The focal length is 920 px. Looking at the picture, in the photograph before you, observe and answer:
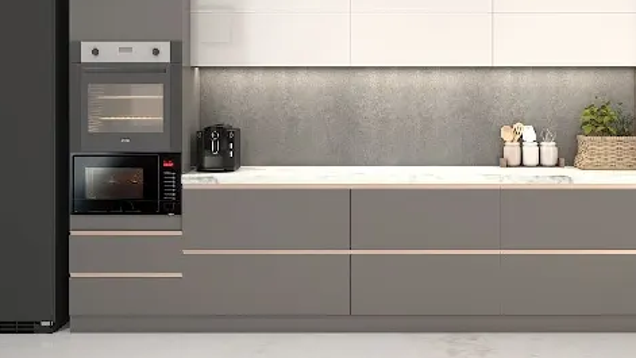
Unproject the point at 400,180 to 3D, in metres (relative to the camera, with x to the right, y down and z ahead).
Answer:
(0.45, 0.01, 4.95)

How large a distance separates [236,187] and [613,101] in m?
2.36

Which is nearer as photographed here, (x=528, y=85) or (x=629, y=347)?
(x=629, y=347)

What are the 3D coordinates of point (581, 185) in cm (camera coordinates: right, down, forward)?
(142, 4, 489)

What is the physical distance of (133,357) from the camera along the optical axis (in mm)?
4602

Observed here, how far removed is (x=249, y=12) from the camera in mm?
5201

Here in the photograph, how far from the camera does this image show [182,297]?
5.03 meters

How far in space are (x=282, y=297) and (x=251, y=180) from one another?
65 centimetres

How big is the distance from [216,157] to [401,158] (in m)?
1.17

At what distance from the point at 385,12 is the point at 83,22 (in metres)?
1.67

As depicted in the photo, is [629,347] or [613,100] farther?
[613,100]

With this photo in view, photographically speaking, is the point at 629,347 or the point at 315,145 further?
the point at 315,145

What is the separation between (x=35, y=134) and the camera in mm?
4971

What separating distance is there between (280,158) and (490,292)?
155 cm

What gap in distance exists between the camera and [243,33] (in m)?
5.21

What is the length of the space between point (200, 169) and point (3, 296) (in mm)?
1243

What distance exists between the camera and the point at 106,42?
4.96 m

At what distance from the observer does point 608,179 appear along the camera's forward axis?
493 centimetres

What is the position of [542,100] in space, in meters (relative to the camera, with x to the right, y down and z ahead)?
(1.37, -0.48, 5.54)

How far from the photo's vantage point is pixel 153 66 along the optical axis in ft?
16.3

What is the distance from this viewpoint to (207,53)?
522 centimetres
